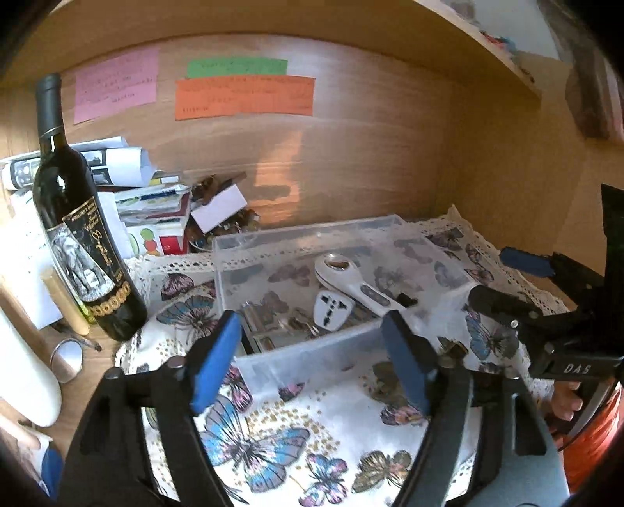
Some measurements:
Pixel x=472, y=99 — depth in metres? Answer in JSON. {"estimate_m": 0.322}
Pixel x=469, y=338 — depth in metres? Answer in JSON. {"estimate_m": 0.240}
Pixel x=453, y=71 — depth in metres? Answer in JSON. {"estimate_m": 0.275}
Pixel x=159, y=286 — depth in metres? Answer in JSON. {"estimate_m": 0.253}
Pixel x=366, y=172 — depth in metres? Answer in JSON. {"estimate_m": 0.420}
Pixel x=146, y=218 — depth in metres? Answer in JSON. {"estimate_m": 0.214}
Looking at this photo, what's the depth of pixel x=454, y=69 in metres? Answer in JSON. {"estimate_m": 0.259}
How far do you reckon pixel x=146, y=218 is from pixel x=469, y=338 in metres? Answer in JSON. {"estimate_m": 0.407}
